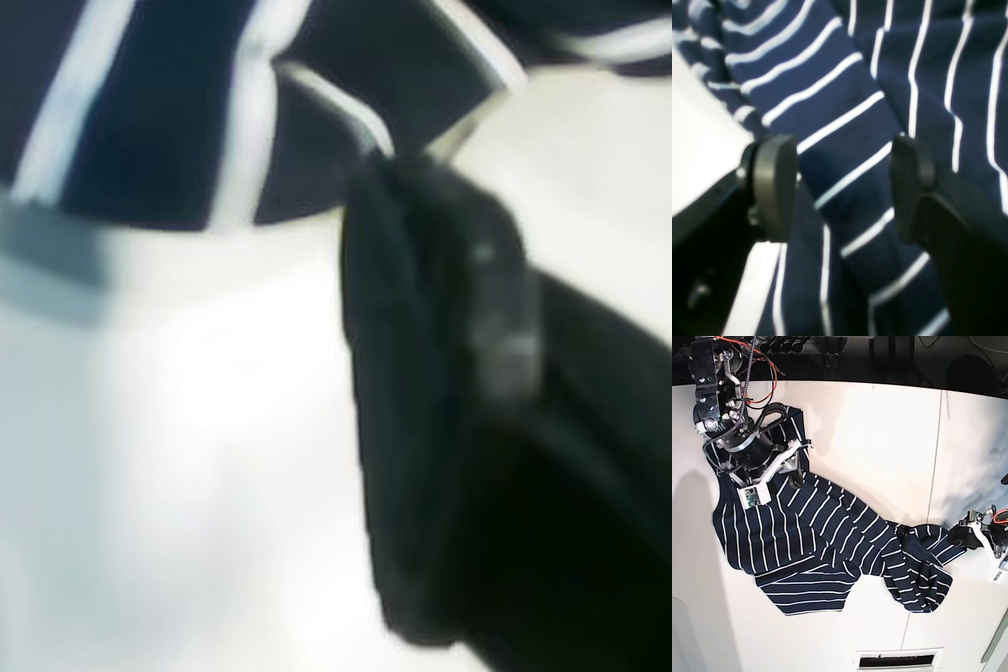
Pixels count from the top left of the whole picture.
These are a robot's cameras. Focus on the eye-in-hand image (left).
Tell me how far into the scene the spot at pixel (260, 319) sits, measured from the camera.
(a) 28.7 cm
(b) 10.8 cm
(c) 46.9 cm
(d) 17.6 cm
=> (d) 17.6 cm
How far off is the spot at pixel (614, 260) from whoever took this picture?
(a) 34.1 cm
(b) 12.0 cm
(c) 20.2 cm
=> (c) 20.2 cm
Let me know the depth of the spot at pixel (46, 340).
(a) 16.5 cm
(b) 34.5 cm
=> (a) 16.5 cm
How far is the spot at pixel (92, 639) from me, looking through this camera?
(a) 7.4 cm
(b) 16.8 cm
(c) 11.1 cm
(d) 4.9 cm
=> (b) 16.8 cm
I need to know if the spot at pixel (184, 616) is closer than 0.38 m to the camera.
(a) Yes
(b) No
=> (a) Yes
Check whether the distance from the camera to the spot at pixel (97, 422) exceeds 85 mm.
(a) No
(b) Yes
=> (b) Yes
